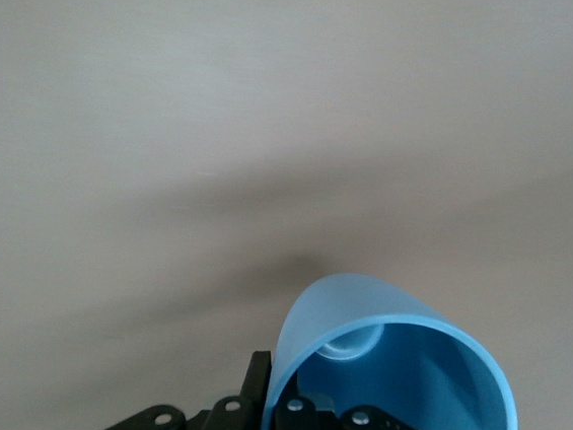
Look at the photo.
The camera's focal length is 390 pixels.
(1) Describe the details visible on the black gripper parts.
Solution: Round holes and silver screw heads
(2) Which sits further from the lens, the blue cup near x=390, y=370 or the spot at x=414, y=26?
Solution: spot at x=414, y=26
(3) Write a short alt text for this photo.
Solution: A blue plastic cup is tilted beside black gripper parts against a plain, pale background.
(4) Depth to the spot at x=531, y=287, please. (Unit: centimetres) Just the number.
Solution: 36.0
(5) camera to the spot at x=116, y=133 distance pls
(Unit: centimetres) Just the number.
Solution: 28.8
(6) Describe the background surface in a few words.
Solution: A plain, pale greyish-beige surface with soft shadows
